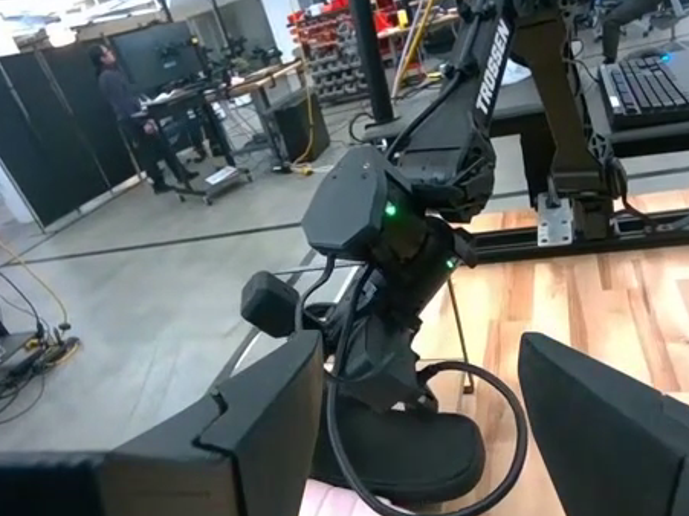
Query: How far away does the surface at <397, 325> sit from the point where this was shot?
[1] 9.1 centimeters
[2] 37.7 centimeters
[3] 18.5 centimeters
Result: [2] 37.7 centimeters
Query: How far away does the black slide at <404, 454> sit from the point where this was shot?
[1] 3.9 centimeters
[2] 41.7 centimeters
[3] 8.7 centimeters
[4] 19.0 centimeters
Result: [2] 41.7 centimeters
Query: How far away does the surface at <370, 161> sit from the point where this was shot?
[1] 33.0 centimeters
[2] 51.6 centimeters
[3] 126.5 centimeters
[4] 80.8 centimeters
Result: [1] 33.0 centimeters
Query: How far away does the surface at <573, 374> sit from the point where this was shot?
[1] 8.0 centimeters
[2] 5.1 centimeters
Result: [1] 8.0 centimeters
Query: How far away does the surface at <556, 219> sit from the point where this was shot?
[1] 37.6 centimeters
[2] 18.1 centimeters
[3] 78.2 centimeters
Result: [3] 78.2 centimeters
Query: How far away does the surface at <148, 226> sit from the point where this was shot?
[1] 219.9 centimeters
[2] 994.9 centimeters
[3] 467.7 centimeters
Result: [3] 467.7 centimeters
